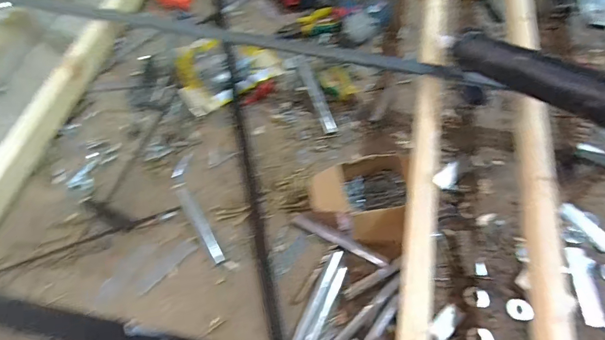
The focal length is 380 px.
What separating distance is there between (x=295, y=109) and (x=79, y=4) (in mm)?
505

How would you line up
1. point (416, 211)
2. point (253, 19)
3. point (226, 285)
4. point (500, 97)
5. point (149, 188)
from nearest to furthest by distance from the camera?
1. point (416, 211)
2. point (226, 285)
3. point (149, 188)
4. point (500, 97)
5. point (253, 19)

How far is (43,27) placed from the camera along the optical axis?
74.0 cm

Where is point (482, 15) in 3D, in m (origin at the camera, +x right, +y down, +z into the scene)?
(0.427, -0.366, 0.888)

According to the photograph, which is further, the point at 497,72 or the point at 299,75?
the point at 299,75

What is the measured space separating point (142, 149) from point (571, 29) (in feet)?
3.058

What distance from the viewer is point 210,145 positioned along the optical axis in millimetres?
675

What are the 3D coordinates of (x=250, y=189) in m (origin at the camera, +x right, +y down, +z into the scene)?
(-0.089, 0.032, 0.636)

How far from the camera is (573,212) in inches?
24.93

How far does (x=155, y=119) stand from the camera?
2.276 ft

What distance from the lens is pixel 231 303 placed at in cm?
55.1

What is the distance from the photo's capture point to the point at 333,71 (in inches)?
29.84

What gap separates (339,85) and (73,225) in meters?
0.530

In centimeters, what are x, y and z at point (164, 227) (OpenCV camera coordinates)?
(-22.0, 9.2, 60.1)

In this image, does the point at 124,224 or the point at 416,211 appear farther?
the point at 124,224

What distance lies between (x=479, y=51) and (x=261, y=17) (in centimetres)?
47.4

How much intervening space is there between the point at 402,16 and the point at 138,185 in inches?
26.75

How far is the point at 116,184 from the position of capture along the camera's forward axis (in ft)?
2.098

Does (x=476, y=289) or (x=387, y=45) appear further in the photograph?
(x=387, y=45)

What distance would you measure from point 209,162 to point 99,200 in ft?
0.616

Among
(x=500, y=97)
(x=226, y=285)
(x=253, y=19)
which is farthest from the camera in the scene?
(x=253, y=19)

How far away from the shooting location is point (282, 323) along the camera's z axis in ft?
1.763

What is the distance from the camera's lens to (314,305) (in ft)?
1.784
